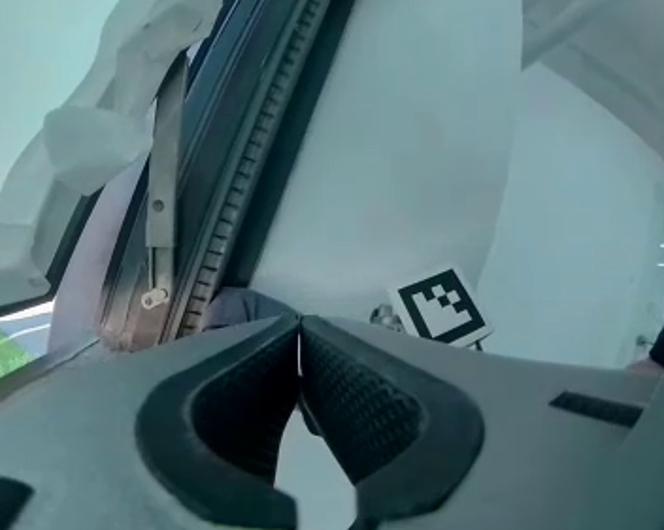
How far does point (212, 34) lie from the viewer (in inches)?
8.95

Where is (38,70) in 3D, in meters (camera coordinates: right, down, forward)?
(-0.218, -0.127, 0.110)

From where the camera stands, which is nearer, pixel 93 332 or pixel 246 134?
pixel 246 134

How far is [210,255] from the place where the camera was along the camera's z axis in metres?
0.260

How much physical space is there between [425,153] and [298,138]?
14.7 centimetres

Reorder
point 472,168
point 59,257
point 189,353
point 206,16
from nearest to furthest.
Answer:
point 189,353 < point 206,16 < point 59,257 < point 472,168

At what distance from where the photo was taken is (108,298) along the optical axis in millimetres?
276

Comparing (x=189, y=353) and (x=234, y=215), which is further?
(x=234, y=215)

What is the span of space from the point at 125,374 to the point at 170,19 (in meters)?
0.252

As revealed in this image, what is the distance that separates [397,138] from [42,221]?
1.282ft

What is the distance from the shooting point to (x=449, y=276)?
0.230 m

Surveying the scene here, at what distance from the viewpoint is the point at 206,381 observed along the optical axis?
0.070 metres

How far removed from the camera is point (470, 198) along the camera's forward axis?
0.317 metres

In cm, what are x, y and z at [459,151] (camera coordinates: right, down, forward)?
(15.5, -12.6, 30.9)

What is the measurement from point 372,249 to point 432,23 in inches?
12.30

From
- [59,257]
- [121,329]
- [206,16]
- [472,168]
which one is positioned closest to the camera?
[206,16]

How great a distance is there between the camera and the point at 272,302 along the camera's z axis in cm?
27.0

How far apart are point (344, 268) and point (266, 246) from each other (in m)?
0.087

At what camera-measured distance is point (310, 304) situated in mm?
321

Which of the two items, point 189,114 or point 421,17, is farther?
point 421,17

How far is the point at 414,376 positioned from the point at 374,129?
11.23 inches

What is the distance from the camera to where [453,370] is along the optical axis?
81 millimetres

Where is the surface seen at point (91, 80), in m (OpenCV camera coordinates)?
(-0.192, -0.135, 0.144)
